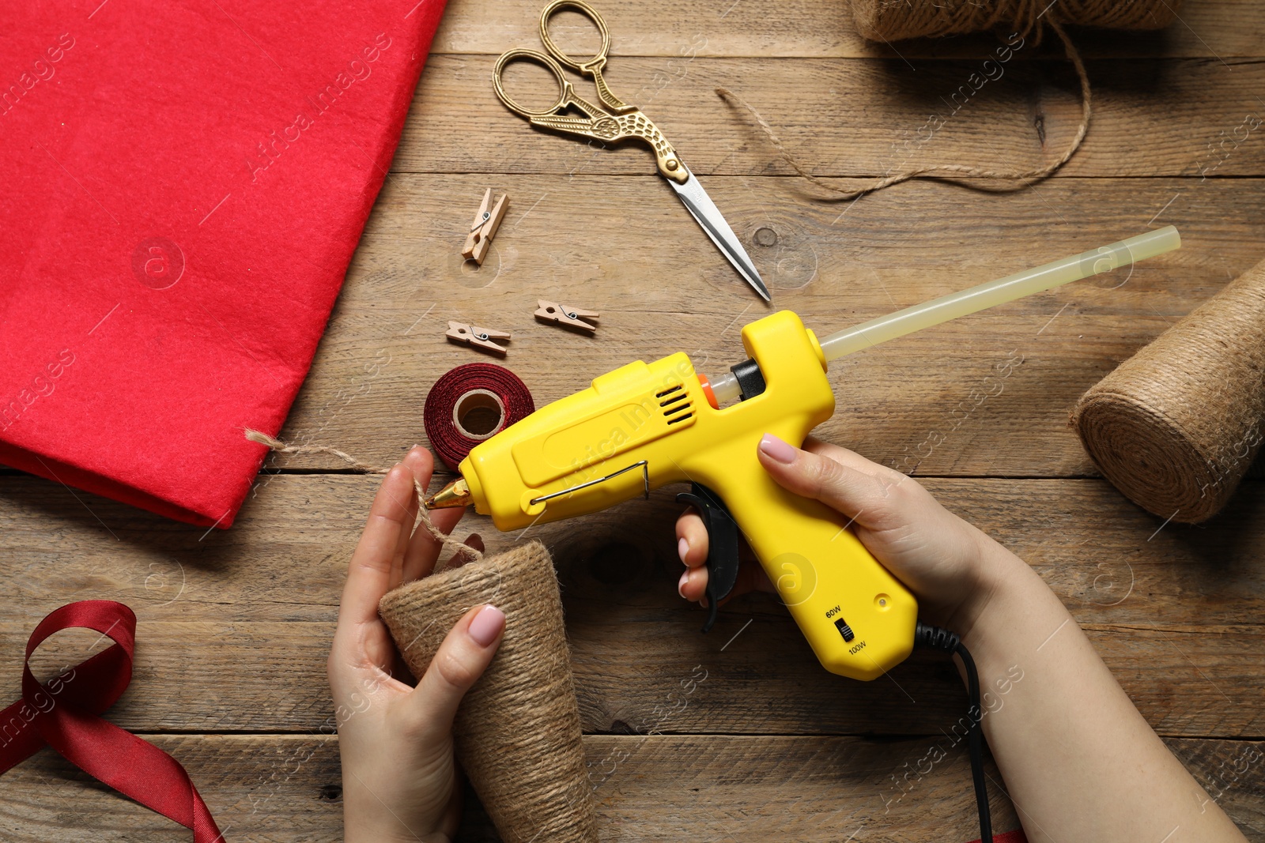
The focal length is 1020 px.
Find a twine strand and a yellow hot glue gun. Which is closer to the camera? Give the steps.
Twine strand: at (942, 170), depth ≈ 46.6 cm
Yellow hot glue gun: at (725, 464), depth ≈ 39.0 cm
Comparison: 39.0 < 46.6
Answer: yellow hot glue gun
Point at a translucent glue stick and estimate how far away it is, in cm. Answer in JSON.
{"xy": [980, 297], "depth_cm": 41.7}
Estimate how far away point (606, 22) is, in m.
0.471
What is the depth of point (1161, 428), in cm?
40.0
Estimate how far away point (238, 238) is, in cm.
45.3
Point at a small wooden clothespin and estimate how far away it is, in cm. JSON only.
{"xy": [485, 227], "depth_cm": 45.2}
